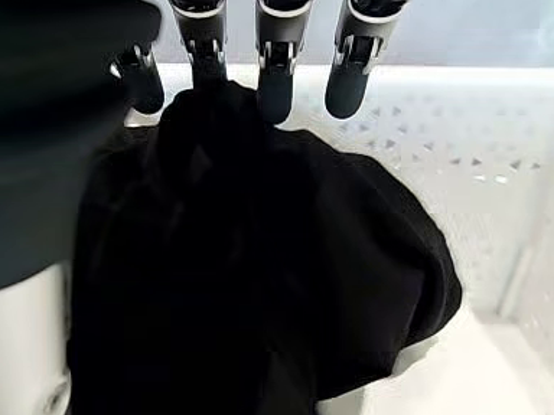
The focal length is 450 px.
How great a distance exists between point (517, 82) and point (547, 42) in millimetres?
249

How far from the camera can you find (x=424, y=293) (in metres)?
0.165

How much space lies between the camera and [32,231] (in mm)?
56

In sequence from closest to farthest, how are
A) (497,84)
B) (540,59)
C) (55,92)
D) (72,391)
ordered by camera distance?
(55,92) < (72,391) < (497,84) < (540,59)

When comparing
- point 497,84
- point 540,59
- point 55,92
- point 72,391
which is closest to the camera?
point 55,92

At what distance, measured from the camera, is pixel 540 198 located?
24.4cm

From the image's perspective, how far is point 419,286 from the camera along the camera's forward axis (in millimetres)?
160

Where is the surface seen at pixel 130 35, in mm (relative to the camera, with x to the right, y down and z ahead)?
(-20, -24, 61)

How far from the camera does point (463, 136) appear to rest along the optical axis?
0.225m

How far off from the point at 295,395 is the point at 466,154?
15.8 cm

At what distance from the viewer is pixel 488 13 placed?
16.17 inches

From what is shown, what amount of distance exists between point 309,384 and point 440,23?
1.254 feet

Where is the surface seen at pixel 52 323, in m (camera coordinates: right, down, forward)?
(-0.035, 0.018, 0.069)

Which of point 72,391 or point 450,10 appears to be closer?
point 72,391

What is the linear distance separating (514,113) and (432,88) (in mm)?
43

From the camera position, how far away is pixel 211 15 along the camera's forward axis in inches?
5.15

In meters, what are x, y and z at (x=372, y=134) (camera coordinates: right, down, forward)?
(0.045, -0.034, 0.219)

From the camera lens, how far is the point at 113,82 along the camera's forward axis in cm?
5.9

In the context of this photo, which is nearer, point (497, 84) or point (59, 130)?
point (59, 130)

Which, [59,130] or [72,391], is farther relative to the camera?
[72,391]

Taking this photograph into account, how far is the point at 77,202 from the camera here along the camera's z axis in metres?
0.066

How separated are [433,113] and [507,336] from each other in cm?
14.6
